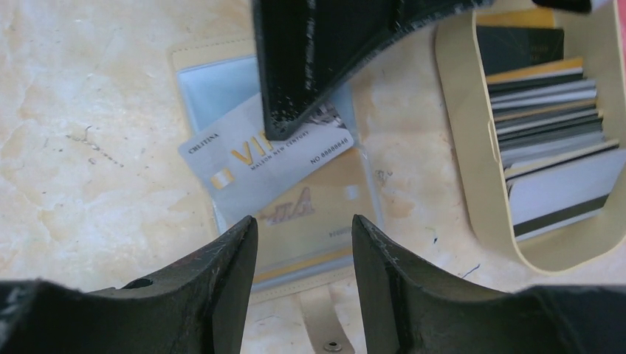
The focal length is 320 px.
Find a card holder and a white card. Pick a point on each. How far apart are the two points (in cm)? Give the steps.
Card holder: at (305, 220), depth ≈ 18.5 cm
White card: at (249, 167), depth ≈ 18.0 cm
Difference across the image ≈ 4.4 cm
Depth difference = 18.5 - 18.0 = 0.5 cm
Total distance = √(difference across the image² + depth difference²) = √(4.4² + 0.5²) = 4.4 cm
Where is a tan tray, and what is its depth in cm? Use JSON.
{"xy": [559, 250], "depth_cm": 21.3}
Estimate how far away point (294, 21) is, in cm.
13.2
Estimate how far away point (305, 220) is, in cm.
18.5
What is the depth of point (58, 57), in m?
0.17
